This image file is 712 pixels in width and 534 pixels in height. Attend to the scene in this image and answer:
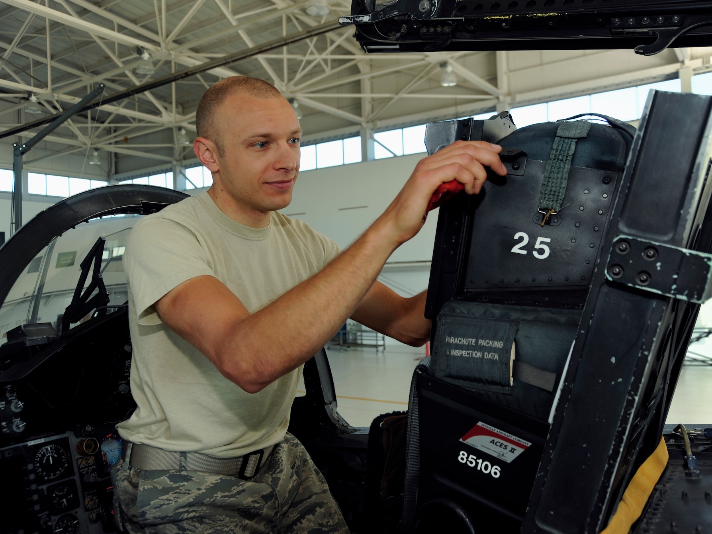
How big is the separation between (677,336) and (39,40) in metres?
16.6

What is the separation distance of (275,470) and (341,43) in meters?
13.3

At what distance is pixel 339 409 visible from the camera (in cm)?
719

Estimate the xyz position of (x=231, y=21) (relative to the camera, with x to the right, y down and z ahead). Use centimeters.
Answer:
(-234, -462, 1040)

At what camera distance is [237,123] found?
5.33 feet

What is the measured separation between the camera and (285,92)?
42.8ft

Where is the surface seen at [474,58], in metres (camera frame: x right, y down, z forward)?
(2.89, -5.10, 13.51)

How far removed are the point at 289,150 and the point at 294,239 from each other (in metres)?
0.39

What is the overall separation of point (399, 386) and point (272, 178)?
732 centimetres

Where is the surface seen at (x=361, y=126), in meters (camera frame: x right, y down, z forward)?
(0.16, -3.87, 15.28)

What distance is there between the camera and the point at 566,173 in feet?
3.93

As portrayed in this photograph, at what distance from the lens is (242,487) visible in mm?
1596

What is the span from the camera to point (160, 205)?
2758mm

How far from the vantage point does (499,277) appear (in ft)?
4.25

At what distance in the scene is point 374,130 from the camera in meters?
15.2

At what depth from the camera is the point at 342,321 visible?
47.9 inches

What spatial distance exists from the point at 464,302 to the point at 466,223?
0.19 meters

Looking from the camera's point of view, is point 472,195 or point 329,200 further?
point 329,200

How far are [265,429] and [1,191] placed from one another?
20.3 m

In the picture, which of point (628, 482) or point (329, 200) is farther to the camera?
point (329, 200)

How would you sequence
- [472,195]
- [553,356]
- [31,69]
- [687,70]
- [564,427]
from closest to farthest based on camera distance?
[564,427], [553,356], [472,195], [687,70], [31,69]

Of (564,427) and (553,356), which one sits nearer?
(564,427)

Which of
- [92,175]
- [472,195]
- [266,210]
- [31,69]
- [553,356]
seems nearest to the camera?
[553,356]
